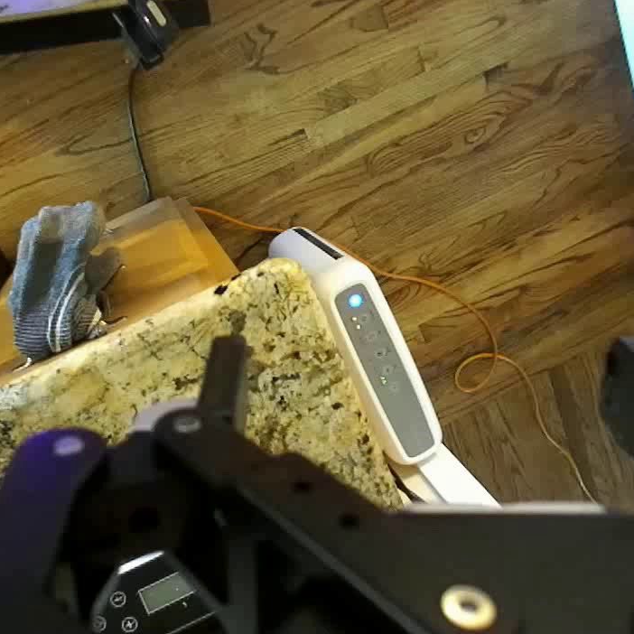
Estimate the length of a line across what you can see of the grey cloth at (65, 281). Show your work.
Real span ≈ 11.0 cm
Endpoints: (10, 289), (111, 275)
Span in the image = sqrt((111 - 10)^2 + (289 - 275)^2) = 102 px
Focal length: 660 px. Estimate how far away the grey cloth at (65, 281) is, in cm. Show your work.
Distance from the camera = focal length * real span / span in the image = 660 * 11.0 / 102 = 71.2 cm
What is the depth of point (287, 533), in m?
0.084
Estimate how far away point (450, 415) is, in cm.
188.0
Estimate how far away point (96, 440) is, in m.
0.110
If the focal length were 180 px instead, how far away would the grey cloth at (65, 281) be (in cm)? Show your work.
Distance from the camera = focal length * real span / span in the image = 180 * 11.0 / 102 = 19.4 cm
